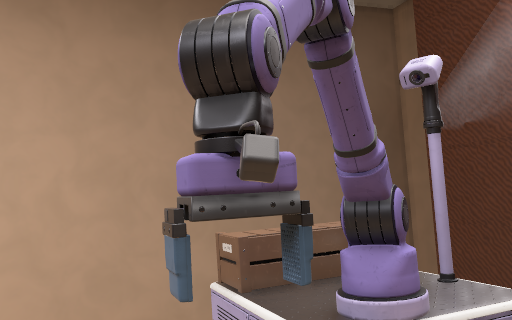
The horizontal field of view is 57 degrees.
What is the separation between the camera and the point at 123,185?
4.049 meters

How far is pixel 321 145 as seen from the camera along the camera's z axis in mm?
4809

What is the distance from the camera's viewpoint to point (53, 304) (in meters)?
3.768

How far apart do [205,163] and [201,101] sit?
62 millimetres

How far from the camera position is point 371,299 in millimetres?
929

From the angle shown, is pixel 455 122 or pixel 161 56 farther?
pixel 161 56

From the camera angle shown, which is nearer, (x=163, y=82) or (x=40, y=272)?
(x=40, y=272)

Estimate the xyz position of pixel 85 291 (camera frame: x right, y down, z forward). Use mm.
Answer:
(-1396, 1076, 3864)

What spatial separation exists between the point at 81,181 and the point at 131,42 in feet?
4.244

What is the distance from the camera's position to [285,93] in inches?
185.33

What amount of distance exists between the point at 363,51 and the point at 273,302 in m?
4.398

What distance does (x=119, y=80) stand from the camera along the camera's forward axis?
4113mm

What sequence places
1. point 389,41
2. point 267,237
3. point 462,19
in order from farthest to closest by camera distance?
point 389,41
point 462,19
point 267,237

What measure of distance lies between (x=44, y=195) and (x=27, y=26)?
4.573 ft

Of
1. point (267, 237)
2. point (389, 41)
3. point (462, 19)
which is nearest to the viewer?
point (267, 237)

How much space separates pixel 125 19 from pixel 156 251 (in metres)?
2.061

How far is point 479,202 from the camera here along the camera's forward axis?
2877mm

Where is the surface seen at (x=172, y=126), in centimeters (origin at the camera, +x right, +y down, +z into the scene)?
(-75.2, -30.2, 425.2)

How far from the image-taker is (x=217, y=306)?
4.468ft

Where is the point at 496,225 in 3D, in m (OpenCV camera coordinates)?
(1.411, 0.384, 2.769)

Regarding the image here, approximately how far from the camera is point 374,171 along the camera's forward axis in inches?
35.57

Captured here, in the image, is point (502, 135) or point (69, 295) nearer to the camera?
point (502, 135)

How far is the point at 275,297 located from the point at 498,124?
2128 mm
